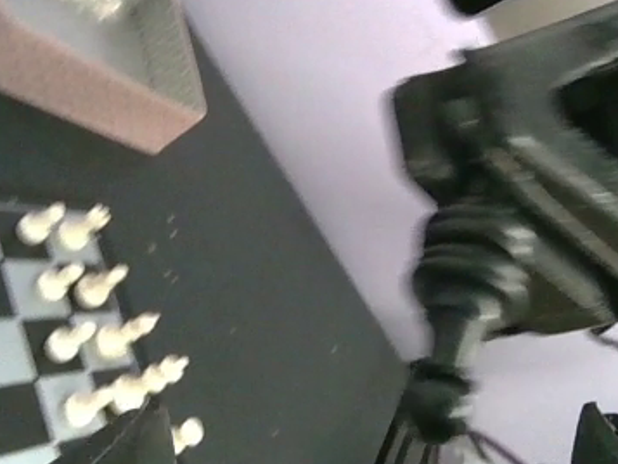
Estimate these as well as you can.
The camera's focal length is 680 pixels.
quick check: the surface at column 116, row 11 or the surface at column 603, row 451 closer to cam? the surface at column 603, row 451
distance from camera to the surface at column 502, row 82? 9.3 centimeters
The surface at column 523, row 201 to the surface at column 603, row 451, how far? 3.9 centimeters
How far away does the surface at column 515, row 182 sit from the point where this was shot? 9.9 centimeters
which of the surface at column 523, row 201 and the surface at column 383, row 312 does the camera see from farther away the surface at column 383, row 312
Could you tell me how far apart the surface at column 116, row 11 and the surface at column 511, row 101 really are? 56.5 centimeters
Give me the depth of the surface at column 511, row 101. 9.3 centimeters
What is the true 3D distance from the surface at column 502, row 82 to the surface at column 383, row 312? 68.7 centimeters
